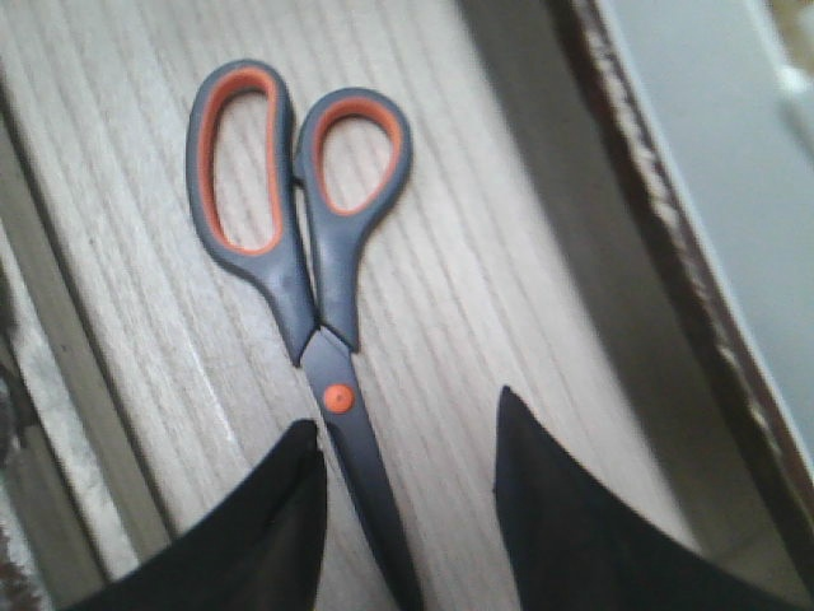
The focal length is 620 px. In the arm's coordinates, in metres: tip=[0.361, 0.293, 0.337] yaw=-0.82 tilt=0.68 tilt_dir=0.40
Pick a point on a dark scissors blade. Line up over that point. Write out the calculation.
Dark scissors blade: pixel (326, 357)
Where the gripper would land: (338, 466)
Gap right in the image ≈ -0.005 m
Gap up in the image ≈ 0.035 m
Image right, in the arm's axes = (cos(yaw), sin(yaw)) = (cos(-0.82), sin(-0.82)) = (0.682, -0.731)
Image up, in the arm's axes = (-sin(yaw), cos(yaw)) = (0.731, 0.682)
Move = gap right × image right + gap up × image up = -0.005 × (0.682, -0.731) + 0.035 × (0.731, 0.682) = (0.022, 0.028) m
New position = tip + move = (0.361, 0.293) + (0.022, 0.028) = (0.383, 0.321) m
Length of the move = √(0.022² + 0.028²) = 0.036 m
Already lined up (within 0.02 m)? 0.036 ≥ 0.02, so no
